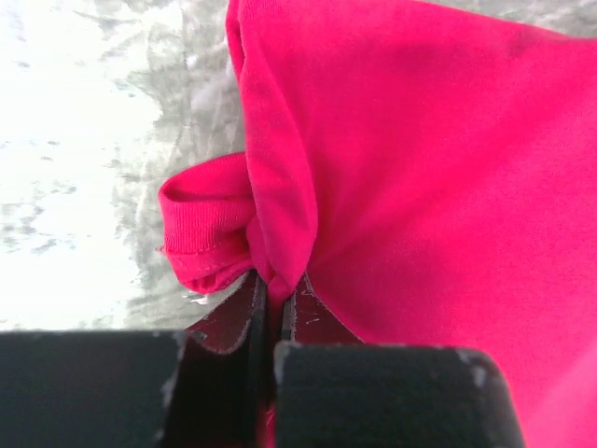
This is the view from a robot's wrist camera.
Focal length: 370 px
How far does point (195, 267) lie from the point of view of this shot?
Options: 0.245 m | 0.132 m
0.132 m
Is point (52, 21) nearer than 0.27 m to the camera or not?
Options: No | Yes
Yes
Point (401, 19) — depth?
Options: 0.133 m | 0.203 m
0.133 m
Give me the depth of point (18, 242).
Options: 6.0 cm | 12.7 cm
12.7 cm
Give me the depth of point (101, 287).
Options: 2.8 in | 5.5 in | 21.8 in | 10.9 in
5.5 in
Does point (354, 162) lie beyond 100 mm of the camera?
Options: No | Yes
Yes
